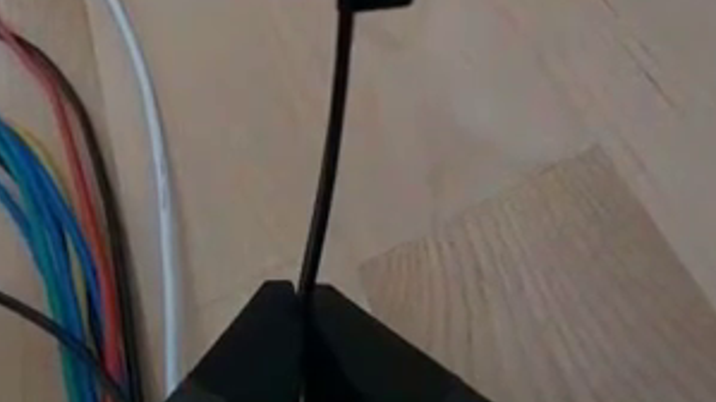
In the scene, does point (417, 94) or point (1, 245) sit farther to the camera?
point (1, 245)

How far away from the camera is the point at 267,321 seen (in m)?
0.090

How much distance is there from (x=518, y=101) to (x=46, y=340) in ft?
0.324

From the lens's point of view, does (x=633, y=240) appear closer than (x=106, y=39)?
Yes

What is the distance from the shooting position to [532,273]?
0.114m

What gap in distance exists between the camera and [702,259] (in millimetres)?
106

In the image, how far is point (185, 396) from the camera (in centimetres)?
7.0

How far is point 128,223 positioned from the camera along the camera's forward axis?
0.496ft

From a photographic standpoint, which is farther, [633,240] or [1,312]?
[1,312]

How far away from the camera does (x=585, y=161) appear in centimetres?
11.8

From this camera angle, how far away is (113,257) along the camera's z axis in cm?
14.9

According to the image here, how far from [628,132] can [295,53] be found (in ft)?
0.206

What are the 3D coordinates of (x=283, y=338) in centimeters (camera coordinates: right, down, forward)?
(-0.8, 1.5, 8.5)

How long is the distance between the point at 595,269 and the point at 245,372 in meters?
0.056

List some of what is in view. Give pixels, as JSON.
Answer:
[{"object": "cables", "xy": [15, 199]}]

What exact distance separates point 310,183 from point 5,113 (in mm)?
95

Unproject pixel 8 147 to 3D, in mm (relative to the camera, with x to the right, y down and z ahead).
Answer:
(-83, -13, 174)

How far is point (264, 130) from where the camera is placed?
14.5 centimetres
